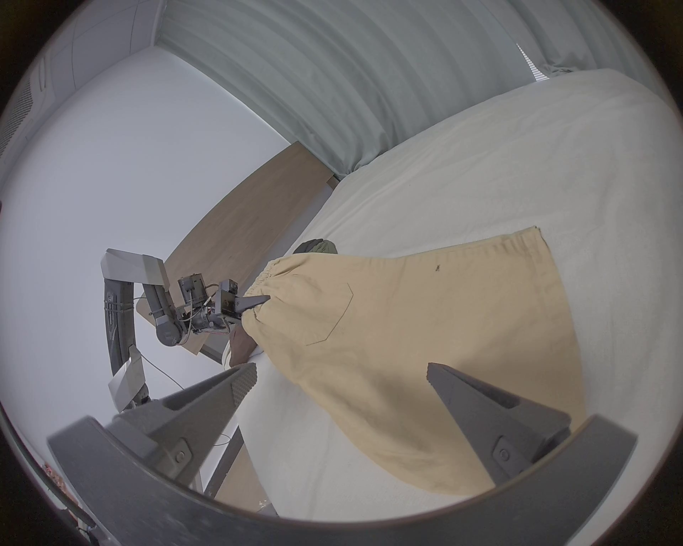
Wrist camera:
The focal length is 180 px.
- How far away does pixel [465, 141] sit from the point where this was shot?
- 0.404 m
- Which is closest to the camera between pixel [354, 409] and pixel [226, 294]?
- pixel [354, 409]
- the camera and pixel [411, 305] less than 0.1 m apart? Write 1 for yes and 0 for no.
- 0
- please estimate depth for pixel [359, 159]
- 1.182 m
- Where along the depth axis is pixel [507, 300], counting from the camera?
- 0.141 m
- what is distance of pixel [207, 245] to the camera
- 0.824 m
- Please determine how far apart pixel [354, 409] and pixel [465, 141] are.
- 0.676 m
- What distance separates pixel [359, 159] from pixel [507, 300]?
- 1.340 m
